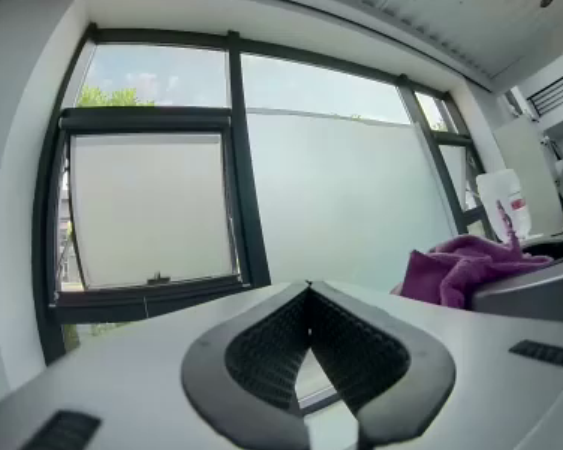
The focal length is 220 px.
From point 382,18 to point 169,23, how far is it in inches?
62.02

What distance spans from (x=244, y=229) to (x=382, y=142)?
4.027 ft

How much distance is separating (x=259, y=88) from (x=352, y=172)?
79.9cm

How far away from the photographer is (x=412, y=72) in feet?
5.534

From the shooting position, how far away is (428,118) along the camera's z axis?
1.857 m

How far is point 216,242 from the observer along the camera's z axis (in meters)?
1.150

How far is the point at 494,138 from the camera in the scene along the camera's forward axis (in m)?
1.711

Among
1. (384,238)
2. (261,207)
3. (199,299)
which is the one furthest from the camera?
(384,238)

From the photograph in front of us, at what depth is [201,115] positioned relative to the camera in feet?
3.280

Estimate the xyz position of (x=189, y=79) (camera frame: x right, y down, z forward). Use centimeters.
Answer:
(-56.4, -81.7, 110.8)

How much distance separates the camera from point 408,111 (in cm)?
174.3

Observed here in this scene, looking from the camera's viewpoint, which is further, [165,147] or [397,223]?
[397,223]

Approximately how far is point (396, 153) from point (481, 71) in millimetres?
2356

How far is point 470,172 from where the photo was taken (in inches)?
74.01

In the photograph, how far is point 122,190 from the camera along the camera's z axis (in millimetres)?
987

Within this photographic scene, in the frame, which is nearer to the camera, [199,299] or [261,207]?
[199,299]

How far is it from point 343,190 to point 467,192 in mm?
1553

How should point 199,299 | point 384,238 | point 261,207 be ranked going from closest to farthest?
point 199,299
point 261,207
point 384,238

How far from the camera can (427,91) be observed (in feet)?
6.196

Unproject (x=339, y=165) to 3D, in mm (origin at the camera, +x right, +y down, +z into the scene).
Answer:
(358, -366, 1340)

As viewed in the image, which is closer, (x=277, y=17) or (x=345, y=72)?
(x=277, y=17)

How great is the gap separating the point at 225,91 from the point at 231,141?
1.331 ft

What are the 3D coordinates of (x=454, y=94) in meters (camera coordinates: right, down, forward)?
(2.111, -1.494, 1.976)
